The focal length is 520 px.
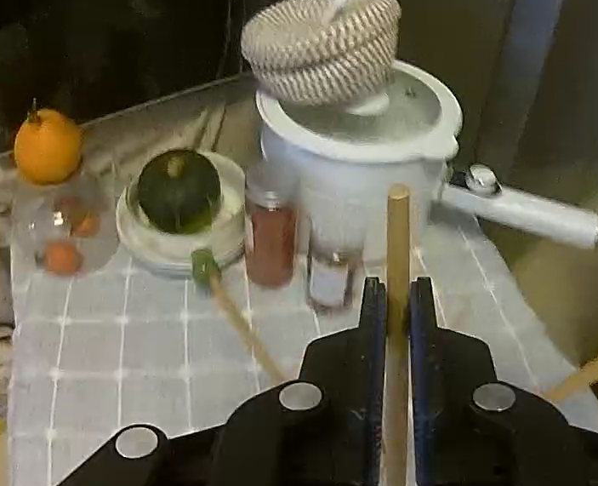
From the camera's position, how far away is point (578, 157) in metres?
0.94

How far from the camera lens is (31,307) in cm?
57.0

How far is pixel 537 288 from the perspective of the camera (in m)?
1.03

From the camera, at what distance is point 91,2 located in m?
0.53

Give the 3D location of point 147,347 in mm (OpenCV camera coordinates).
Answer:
(-167, 116, 551)

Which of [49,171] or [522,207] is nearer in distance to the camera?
[49,171]

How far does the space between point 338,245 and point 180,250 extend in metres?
0.18

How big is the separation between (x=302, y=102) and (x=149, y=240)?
230 mm

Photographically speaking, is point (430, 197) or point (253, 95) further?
point (253, 95)

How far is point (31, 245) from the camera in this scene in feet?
1.97

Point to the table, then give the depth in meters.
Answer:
(129, 359), 0.537 meters

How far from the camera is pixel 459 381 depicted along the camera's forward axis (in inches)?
3.59

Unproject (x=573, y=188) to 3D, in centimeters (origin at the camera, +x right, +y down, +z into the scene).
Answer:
(60.9, -11.1, 105.1)

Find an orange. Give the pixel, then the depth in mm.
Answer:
(46, 146), 500 mm

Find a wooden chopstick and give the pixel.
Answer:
(397, 359)

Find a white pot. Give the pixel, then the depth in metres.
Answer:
(359,146), 0.515 metres

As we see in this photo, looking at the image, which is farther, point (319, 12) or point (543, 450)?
point (319, 12)

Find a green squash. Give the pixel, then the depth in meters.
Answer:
(178,191), 0.586 meters

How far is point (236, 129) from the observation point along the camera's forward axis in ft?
2.68

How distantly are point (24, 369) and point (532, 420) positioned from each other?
568 millimetres

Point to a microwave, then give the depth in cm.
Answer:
(104, 36), 56.4 cm

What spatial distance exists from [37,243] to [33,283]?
0.05 m

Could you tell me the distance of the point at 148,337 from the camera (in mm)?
559
